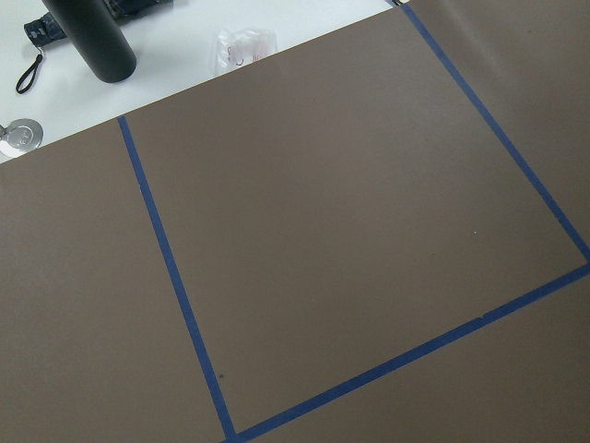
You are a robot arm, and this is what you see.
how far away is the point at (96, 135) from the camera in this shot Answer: 53.4 cm
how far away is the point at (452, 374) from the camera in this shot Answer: 41.2 cm
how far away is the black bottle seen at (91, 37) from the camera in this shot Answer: 61.4 cm
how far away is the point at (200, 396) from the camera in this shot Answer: 41.9 cm
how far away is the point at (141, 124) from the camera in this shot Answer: 53.5 cm
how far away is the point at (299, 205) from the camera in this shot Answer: 48.3 cm
